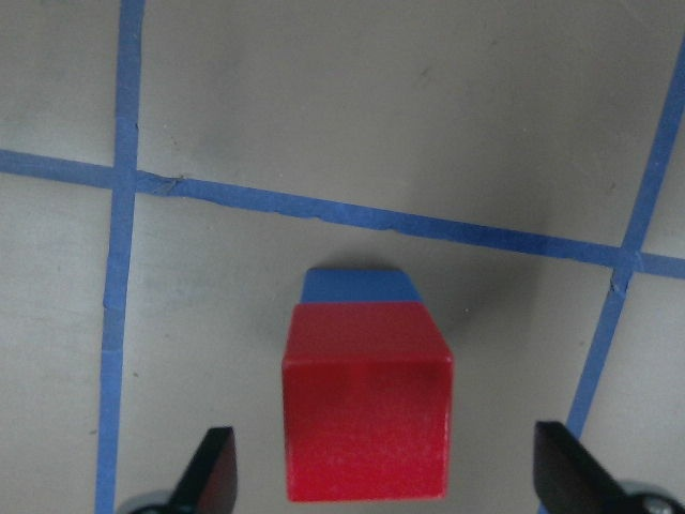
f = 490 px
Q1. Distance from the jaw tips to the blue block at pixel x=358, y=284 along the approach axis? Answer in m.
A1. 0.059

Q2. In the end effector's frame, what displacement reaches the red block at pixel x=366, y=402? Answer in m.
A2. left: 0.006, up: 0.018, back: 0.014

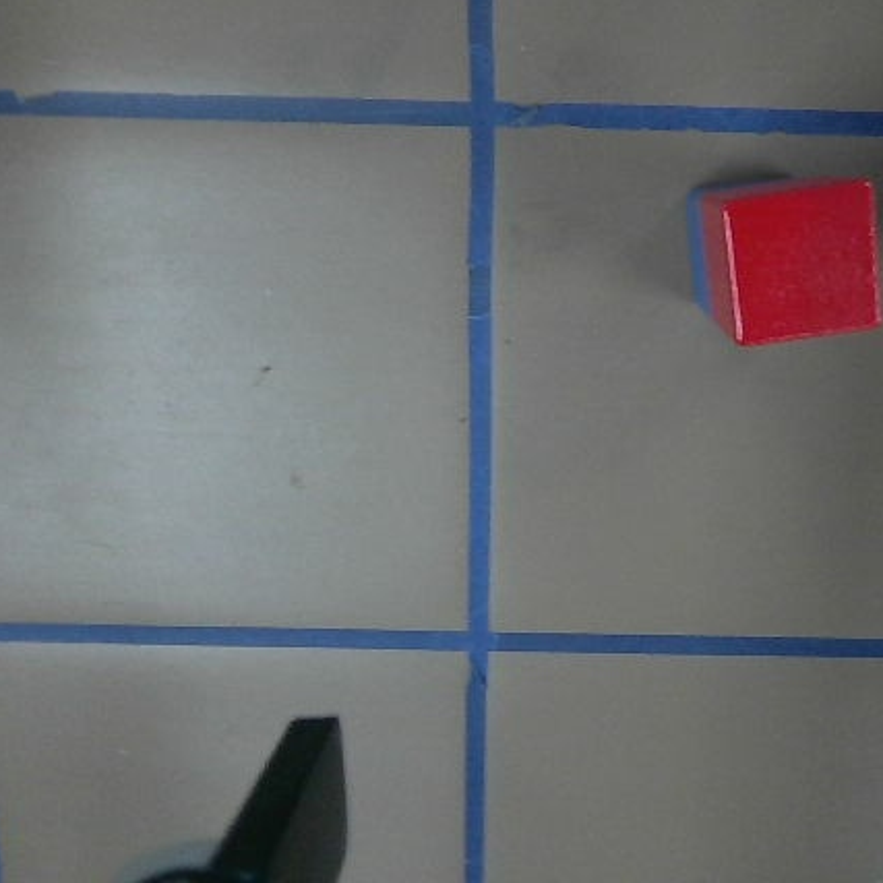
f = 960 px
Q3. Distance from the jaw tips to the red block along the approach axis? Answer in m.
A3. 0.167

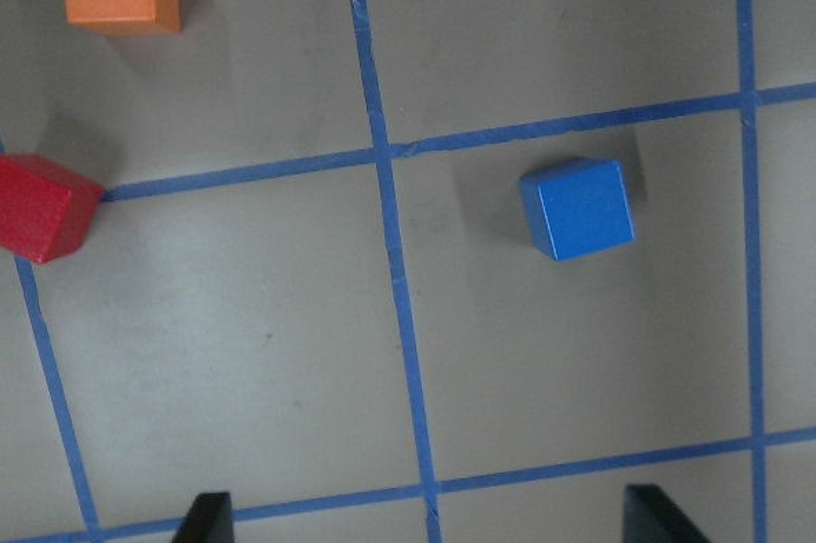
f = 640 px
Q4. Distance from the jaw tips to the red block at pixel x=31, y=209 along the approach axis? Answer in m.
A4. 0.222

